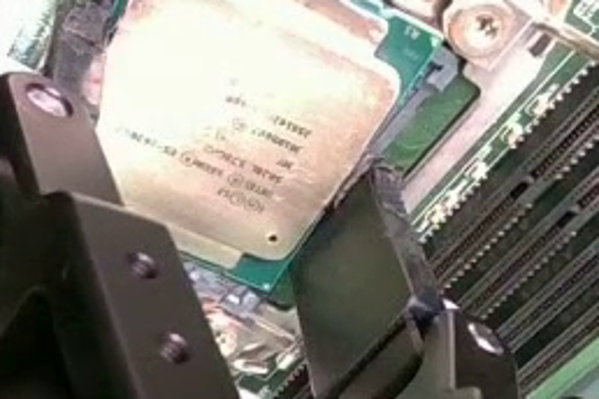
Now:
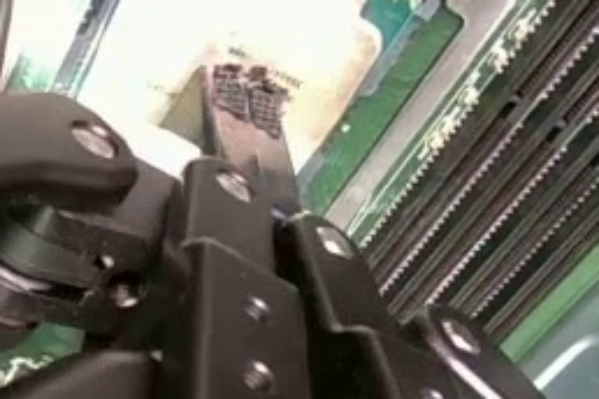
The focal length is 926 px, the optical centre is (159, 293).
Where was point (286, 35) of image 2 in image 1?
[291, 89]
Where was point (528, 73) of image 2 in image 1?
[545, 154]
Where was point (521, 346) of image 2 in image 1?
out of view
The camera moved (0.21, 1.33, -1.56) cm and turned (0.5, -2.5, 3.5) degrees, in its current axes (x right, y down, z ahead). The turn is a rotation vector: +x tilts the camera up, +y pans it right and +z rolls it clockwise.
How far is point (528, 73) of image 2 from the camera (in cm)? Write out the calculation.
Same point in image 1: (545, 154)
Lens distortion: small
With the camera's turn undone = (545, 154) rotated by (-0.5, 2.5, -3.5) degrees = (584, 135)
Parallax in y = 135 - 73 = 62 px
Pixels from centre = 135 - 293 = -158 px
Depth = (focal length * move down - pixels from centre * move ahead) / parallax = (926 * 1.33 - (-158) * (-1.56)) / 62 = (1231.58 - 246.48) / 62 = 985.1 / 62 = 15.9 cm
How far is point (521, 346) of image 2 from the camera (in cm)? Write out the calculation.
Same point in image 1: out of view, so can't triangulate
Depth ≈ 19.5 cm
